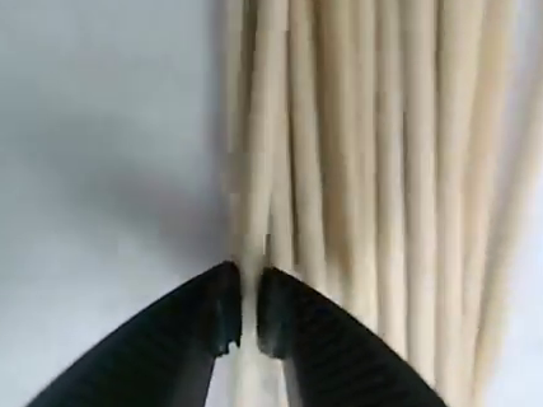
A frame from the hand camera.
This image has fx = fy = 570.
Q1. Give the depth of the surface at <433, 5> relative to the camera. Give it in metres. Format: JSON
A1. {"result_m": 0.118}

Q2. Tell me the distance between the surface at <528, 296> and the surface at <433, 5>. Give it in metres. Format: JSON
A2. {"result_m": 0.075}

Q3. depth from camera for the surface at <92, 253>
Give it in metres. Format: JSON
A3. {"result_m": 0.130}

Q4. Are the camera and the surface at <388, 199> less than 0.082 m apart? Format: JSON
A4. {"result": false}

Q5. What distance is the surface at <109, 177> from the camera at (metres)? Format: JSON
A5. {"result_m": 0.126}

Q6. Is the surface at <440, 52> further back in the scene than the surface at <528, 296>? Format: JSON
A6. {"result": false}

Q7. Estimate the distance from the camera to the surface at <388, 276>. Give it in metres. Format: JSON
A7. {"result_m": 0.135}

